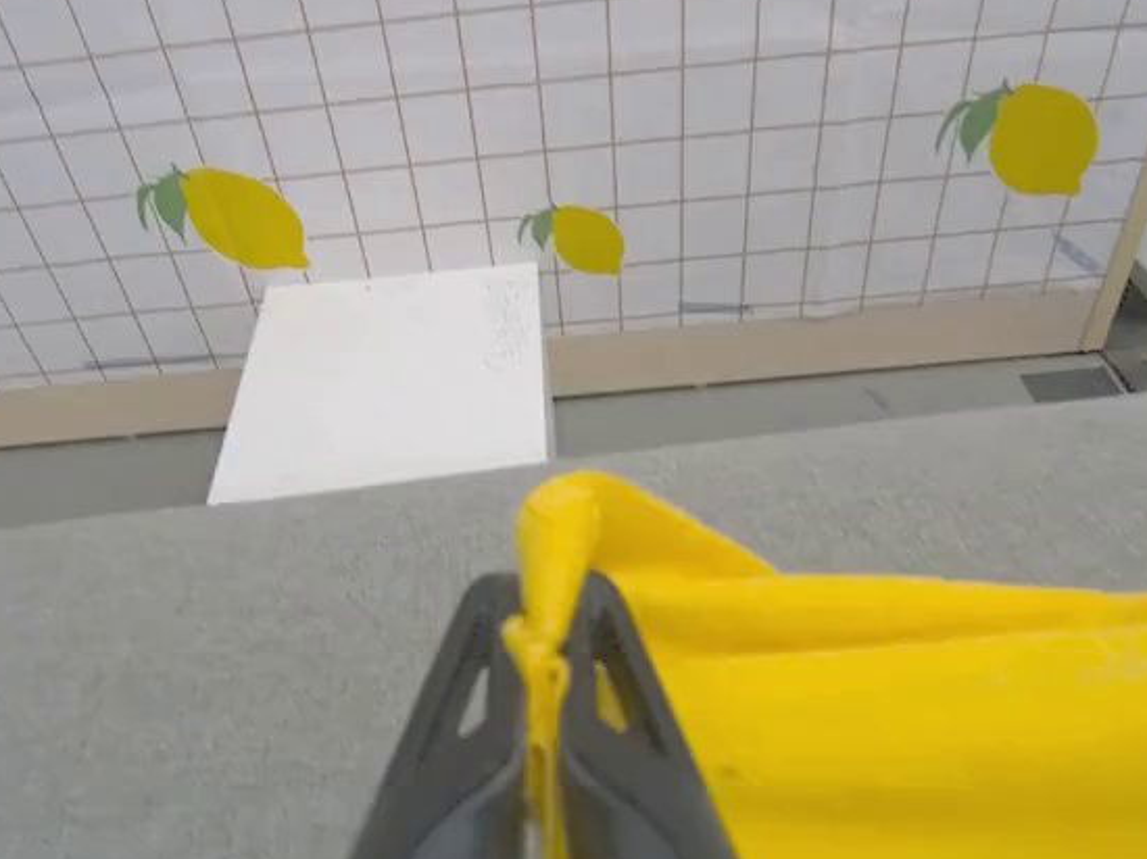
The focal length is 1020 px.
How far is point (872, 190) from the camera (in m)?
0.753
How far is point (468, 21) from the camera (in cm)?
66.0
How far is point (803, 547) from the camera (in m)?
0.284
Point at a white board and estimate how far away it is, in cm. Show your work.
Location: (391, 382)
Edges: (236, 396), (546, 366)
Size in pixels = sqrt((546 - 236)^2 + (396 - 366)^2) = 311 px
Actual size: about 21.9 cm
Distance = focal length * actual size / size in pixels = 1020 * 21.9 / 311 = 71.8 cm
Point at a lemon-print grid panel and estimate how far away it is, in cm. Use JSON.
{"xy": [426, 67], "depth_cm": 68.2}
